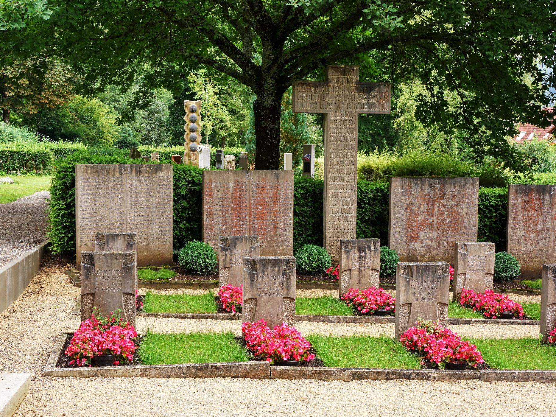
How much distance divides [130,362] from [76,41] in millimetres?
7956

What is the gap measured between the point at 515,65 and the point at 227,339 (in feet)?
32.0

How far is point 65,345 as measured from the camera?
6.89 meters

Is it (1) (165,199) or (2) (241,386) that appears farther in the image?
(1) (165,199)

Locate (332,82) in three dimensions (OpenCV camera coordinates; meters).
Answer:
(1.16, -2.68, 12.19)

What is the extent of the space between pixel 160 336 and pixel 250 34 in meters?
8.20

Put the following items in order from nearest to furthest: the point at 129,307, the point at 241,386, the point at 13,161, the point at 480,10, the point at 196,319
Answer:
the point at 241,386
the point at 129,307
the point at 196,319
the point at 480,10
the point at 13,161

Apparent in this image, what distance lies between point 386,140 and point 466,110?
22.8 metres

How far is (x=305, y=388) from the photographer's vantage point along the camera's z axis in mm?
6042

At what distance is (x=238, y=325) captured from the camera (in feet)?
27.5

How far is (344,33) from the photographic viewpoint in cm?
1283

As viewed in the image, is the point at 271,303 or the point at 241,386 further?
the point at 271,303

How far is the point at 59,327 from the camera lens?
7.82 meters

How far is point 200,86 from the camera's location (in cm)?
4065

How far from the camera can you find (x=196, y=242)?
39.2 ft

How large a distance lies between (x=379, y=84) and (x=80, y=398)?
9.01 meters

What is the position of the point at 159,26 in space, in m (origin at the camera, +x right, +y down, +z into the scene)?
(-2.61, -4.00, 12.71)

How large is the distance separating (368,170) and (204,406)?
1685 centimetres

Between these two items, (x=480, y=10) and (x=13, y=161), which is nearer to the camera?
(x=480, y=10)

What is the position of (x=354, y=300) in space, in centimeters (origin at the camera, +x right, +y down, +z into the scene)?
(125, 150, 941)

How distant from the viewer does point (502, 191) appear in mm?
13316

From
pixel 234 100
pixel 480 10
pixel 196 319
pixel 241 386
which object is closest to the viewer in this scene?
pixel 241 386

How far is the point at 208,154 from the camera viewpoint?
27044 mm
